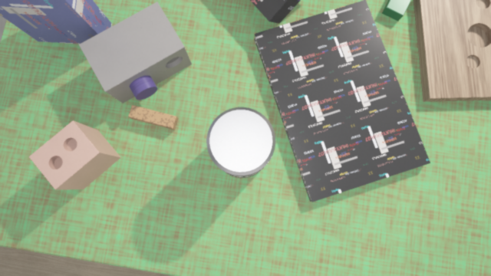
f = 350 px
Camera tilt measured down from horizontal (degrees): 82
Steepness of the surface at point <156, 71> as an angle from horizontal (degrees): 90
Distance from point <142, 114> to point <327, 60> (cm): 26.3
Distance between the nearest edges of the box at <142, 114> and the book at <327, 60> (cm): 13.6
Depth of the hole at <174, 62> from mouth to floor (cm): 0.7
